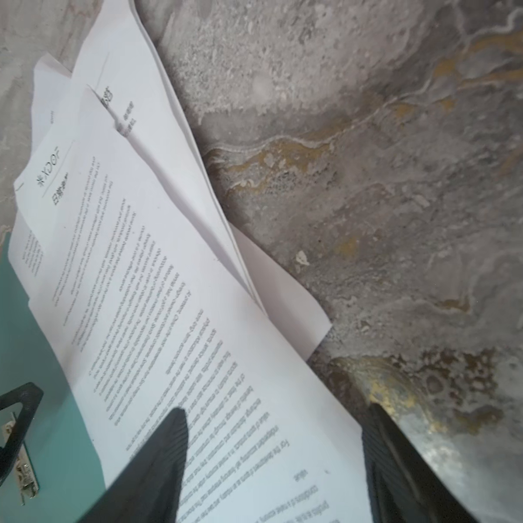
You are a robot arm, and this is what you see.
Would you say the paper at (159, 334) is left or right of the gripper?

left

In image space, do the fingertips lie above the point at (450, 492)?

yes

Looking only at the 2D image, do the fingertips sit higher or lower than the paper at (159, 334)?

lower

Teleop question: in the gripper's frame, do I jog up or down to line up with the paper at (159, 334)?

down

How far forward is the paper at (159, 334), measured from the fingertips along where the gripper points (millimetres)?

81

